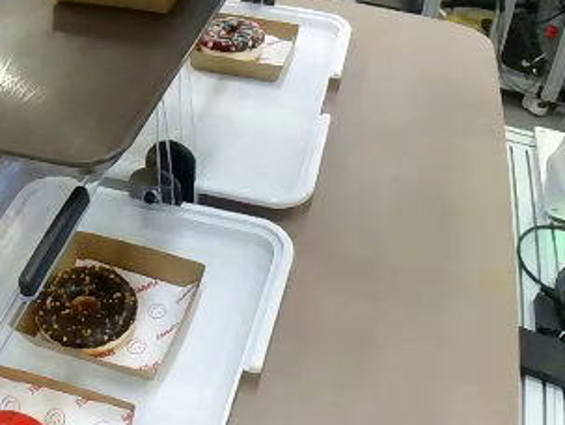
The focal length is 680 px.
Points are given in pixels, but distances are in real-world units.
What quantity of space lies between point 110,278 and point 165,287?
54mm

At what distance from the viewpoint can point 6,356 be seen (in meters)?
0.558

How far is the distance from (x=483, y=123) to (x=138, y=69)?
535 millimetres

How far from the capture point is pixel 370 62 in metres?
0.998

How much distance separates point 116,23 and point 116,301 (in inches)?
10.38

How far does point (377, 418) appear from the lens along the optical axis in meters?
0.572

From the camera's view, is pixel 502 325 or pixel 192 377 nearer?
pixel 192 377

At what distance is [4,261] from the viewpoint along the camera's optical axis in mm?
430

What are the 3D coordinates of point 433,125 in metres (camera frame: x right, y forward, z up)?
(0.205, 0.898, 0.118)

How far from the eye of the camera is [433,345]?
2.084 feet

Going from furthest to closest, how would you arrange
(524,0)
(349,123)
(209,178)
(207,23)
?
(524,0), (349,123), (209,178), (207,23)

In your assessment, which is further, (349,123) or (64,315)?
(349,123)

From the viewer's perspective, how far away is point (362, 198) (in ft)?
2.541

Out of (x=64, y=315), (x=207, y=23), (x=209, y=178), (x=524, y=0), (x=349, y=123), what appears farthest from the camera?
(x=524, y=0)

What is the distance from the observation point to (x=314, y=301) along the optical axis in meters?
0.659

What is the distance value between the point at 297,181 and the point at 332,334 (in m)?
0.201

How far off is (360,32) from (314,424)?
2.269ft

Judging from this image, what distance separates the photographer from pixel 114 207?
0.692 metres

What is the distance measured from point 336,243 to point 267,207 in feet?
0.285

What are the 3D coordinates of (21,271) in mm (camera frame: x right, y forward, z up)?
(-167, 410, -36)

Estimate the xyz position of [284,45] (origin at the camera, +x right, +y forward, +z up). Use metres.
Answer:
(0.006, 0.964, 0.242)

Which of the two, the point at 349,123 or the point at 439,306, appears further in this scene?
the point at 349,123

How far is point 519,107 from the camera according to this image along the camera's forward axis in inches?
107.39
